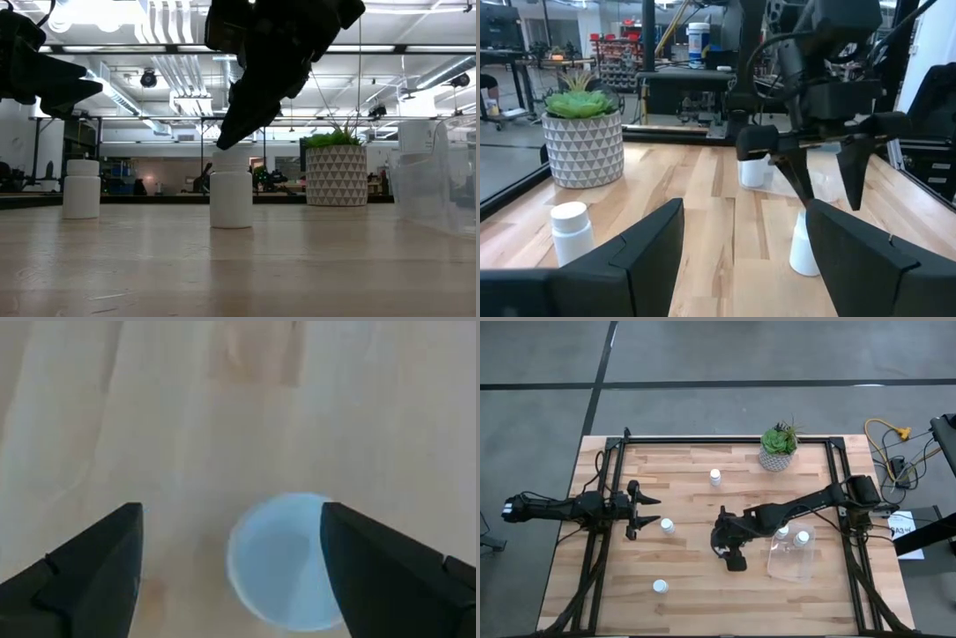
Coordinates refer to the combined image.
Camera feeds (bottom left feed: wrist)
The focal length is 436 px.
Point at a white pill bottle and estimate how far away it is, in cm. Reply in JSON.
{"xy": [281, 564], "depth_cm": 11.0}
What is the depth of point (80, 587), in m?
0.065
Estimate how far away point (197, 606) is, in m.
0.179
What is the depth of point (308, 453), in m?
0.190
